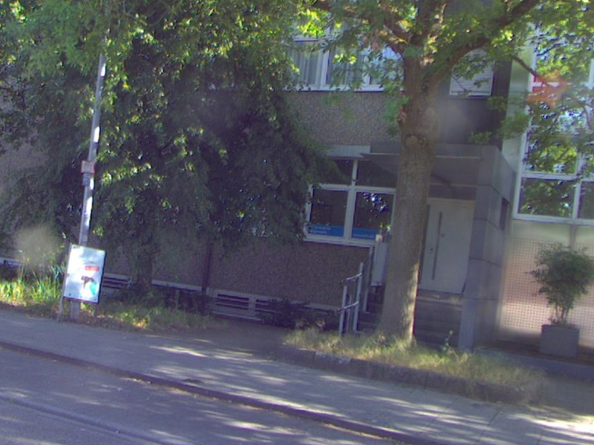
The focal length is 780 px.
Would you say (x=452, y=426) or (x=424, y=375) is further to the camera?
(x=424, y=375)

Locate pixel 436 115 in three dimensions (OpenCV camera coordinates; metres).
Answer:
(1.88, -1.46, 11.81)

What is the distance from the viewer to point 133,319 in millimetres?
12672

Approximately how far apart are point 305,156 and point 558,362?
6119mm

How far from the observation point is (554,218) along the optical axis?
18952 mm

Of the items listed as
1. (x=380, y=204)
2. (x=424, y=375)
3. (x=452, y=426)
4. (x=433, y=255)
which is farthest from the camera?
(x=380, y=204)

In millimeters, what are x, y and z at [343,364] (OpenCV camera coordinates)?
(600, 1864, 10938)

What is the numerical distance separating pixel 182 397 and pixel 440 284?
41.2 feet

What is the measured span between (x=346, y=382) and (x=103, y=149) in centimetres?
623

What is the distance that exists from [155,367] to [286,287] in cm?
1131

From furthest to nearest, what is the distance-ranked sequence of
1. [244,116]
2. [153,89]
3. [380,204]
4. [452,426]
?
[380,204] > [244,116] > [153,89] > [452,426]

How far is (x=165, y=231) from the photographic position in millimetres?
15022

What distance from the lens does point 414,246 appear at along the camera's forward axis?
11.7 m

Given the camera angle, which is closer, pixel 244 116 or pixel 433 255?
pixel 244 116

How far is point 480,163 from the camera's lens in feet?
53.2

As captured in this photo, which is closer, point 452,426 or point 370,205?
point 452,426

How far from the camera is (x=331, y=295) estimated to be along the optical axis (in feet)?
66.7

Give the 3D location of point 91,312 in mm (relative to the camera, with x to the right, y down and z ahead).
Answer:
(-3514, 1492, 13043)

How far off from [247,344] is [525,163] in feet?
29.7

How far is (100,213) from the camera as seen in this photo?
14690mm

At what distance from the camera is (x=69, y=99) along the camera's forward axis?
13.7m

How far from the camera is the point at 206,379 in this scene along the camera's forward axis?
928cm

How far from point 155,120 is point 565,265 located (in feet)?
27.2
